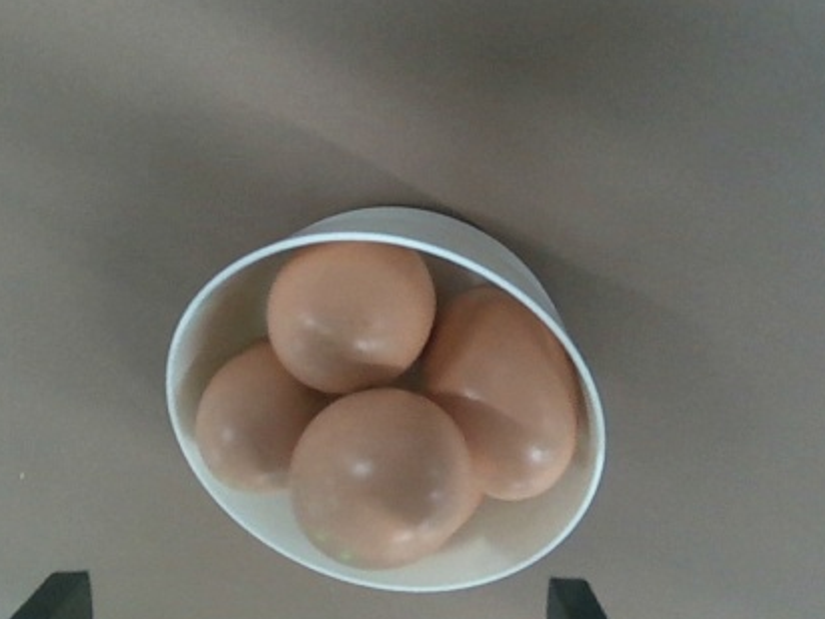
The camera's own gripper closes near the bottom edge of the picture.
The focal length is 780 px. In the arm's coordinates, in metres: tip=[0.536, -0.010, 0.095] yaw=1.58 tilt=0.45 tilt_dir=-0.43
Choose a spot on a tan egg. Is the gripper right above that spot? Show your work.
Tan egg: pixel (383, 487)
Where the gripper would land: (347, 528)
Offset right in the picture ≈ 0.008 m
Offset up in the picture ≈ 0.011 m
Picture right, in the arm's axes = (cos(yaw), sin(yaw)) = (cos(1.58), sin(1.58)) = (-0.009, 1.000)
Picture up, in the arm's axes = (-sin(yaw), cos(yaw)) = (-1.000, -0.009)
Move = offset right × picture right + offset up × picture up = 0.008 × (-0.009, 1.000) + 0.011 × (-1.000, -0.009) = (-0.011, 0.008) m
New position = tip + move = (0.536, -0.010) + (-0.011, 0.008) = (0.525, -0.002) m
Distance to move = √((-0.011)² + 0.008²) = 0.014 m
Lined up (within 0.02 m)? 0.014 < 0.02, so yes
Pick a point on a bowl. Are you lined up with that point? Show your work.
Bowl: pixel (503, 537)
Where the gripper would land: (347, 528)
Offset right in the picture ≈ 0.038 m
Offset up in the picture ≈ -0.038 m
Picture right, in the arm's axes = (cos(yaw), sin(yaw)) = (cos(1.58), sin(1.58)) = (-0.009, 1.000)
Picture up, in the arm's axes = (-sin(yaw), cos(yaw)) = (-1.000, -0.009)
Move = offset right × picture right + offset up × picture up = 0.038 × (-0.009, 1.000) + (-0.038) × (-1.000, -0.009) = (0.038, 0.038) m
New position = tip + move = (0.536, -0.010) + (0.038, 0.038) = (0.574, 0.028) m
Distance to move = √(0.038² + 0.038²) = 0.054 m
Lined up (within 0.02 m)? 0.054 ≥ 0.02, so no
